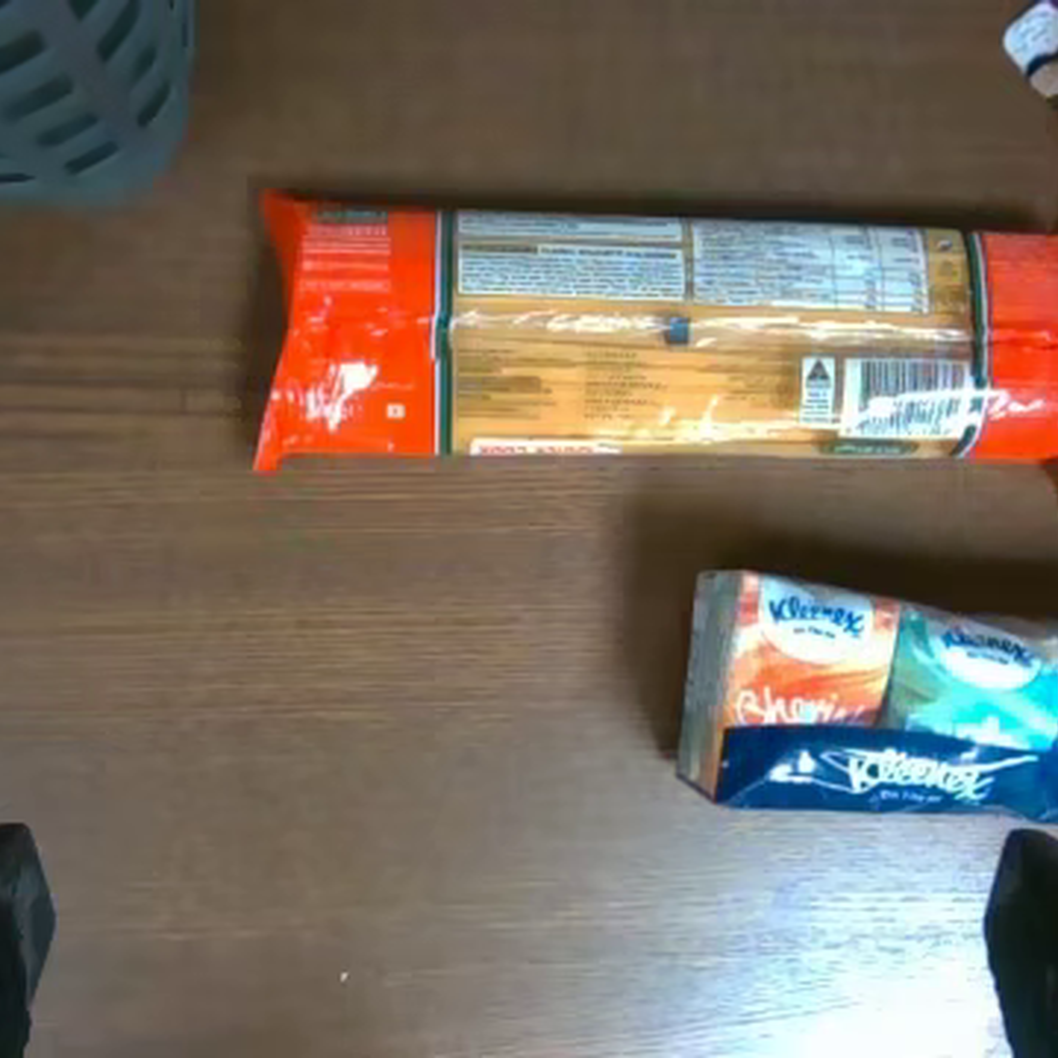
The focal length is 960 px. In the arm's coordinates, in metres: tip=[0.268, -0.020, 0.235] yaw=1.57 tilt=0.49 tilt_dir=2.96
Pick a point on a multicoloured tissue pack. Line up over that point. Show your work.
Multicoloured tissue pack: pixel (871, 703)
Spot straight below the gripper: (456, 663)
Offset right in the picture ≈ 0.123 m
Offset up in the picture ≈ -0.007 m
Picture right, in the arm's axes = (cos(yaw), sin(yaw)) = (cos(1.57), sin(1.57)) = (0.001, 1.000)
Picture up, in the arm's axes = (-sin(yaw), cos(yaw)) = (-1.000, 0.001)
Move = offset right × picture right + offset up × picture up = 0.123 × (0.001, 1.000) + (-0.007) × (-1.000, 0.001) = (0.007, 0.123) m
Target = tip + move = (0.268, -0.020) + (0.007, 0.123) = (0.275, 0.103) m
Distance to move = √(0.007² + 0.123²) = 0.123 m
Lined up already (within 0.02 m)? 0.123 ≥ 0.02, so no
